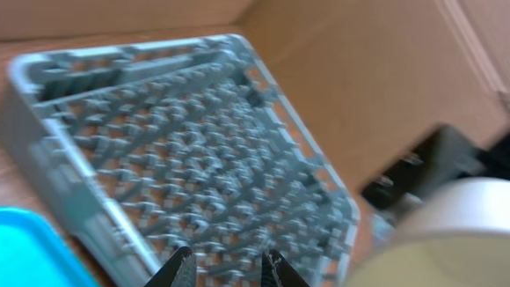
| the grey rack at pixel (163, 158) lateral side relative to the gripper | left |
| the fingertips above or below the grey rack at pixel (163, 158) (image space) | below |
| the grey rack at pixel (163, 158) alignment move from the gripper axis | left: 4.1 inches / down: 5.0 inches |
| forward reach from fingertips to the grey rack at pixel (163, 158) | 13.2 inches |
